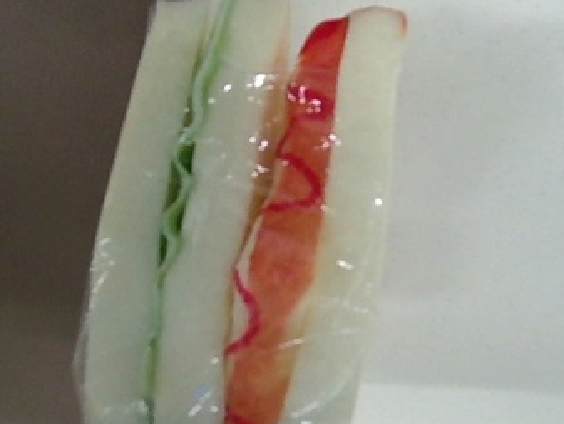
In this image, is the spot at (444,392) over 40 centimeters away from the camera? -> no
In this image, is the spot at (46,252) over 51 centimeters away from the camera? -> no
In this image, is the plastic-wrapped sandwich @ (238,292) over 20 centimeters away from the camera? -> no
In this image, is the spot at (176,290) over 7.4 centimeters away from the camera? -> yes
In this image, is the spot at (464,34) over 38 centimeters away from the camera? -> no
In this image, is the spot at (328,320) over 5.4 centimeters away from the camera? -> yes
